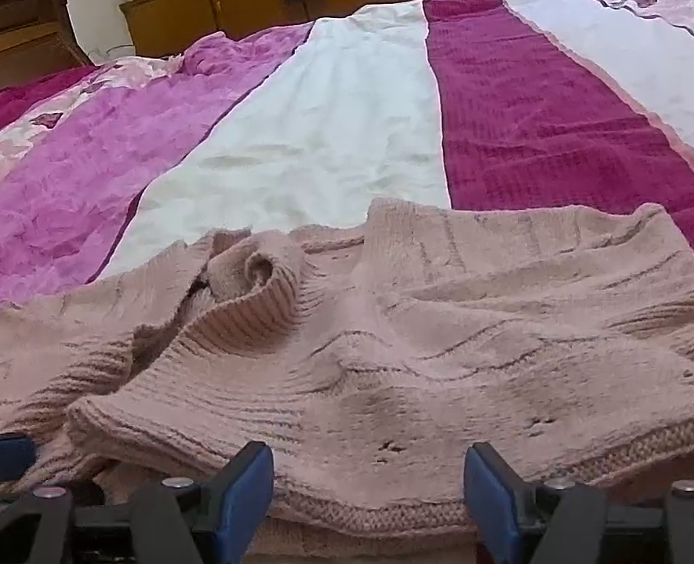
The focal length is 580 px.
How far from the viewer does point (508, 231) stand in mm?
336

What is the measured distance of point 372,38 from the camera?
41.90 inches

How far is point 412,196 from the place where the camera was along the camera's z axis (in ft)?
1.376

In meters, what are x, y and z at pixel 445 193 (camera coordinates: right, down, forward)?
(0.070, -0.064, 0.416)

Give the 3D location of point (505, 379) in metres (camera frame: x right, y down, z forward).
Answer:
(0.052, 0.032, 0.186)

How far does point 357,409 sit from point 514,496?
10.7 centimetres

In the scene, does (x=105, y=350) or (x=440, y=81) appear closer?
(x=105, y=350)

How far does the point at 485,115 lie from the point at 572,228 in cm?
23.9

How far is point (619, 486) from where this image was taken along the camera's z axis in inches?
5.64

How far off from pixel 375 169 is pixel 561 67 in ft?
1.063

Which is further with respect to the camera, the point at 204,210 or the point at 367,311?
the point at 204,210

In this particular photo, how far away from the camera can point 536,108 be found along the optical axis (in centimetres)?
51.3

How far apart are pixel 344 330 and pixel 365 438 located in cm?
5.2

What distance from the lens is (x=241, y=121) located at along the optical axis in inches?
27.63

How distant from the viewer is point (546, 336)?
19.0 cm

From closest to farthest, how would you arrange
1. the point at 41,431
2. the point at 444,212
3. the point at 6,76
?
1. the point at 41,431
2. the point at 444,212
3. the point at 6,76

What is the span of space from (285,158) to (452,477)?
42.2cm

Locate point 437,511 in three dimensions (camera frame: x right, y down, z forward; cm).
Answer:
(2.6, 6.7, 16.0)

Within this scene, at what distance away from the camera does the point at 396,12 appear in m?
1.253

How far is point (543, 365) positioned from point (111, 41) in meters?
2.513

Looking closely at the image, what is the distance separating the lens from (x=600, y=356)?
17.3cm

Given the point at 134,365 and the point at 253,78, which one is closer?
the point at 134,365

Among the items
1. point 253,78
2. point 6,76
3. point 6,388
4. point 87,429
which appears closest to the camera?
point 87,429
